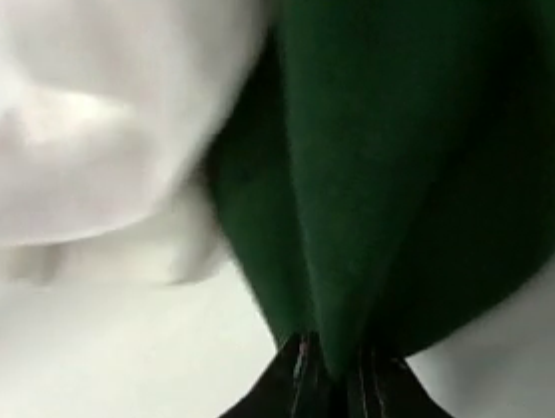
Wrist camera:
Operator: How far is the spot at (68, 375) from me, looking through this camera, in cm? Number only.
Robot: 26.0
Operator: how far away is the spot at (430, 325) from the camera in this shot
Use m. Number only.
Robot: 0.134
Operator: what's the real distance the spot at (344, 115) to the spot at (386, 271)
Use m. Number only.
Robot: 0.026
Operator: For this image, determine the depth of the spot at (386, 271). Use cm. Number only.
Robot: 12.7
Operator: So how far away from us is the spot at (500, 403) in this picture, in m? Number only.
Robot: 0.168
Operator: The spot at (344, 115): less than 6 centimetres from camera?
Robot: no
